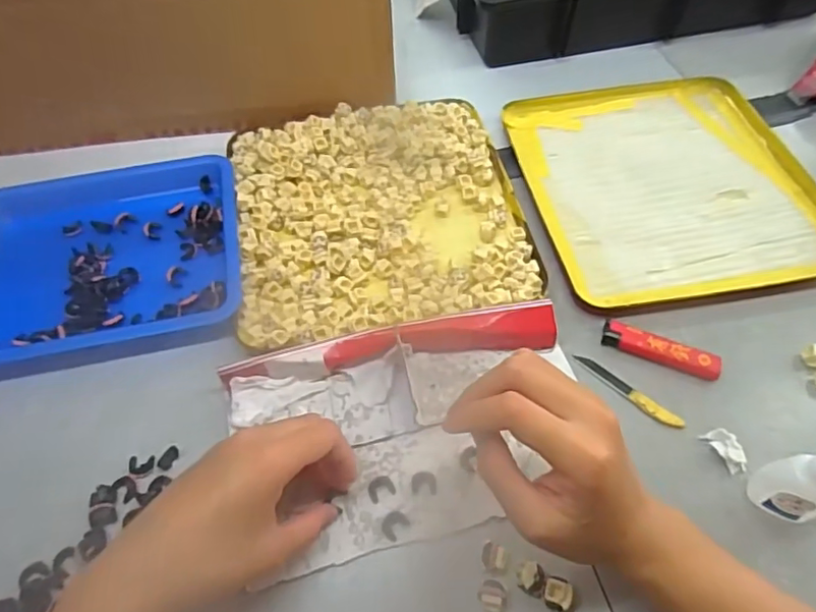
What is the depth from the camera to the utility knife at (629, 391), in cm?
39.8
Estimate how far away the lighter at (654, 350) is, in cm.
41.3
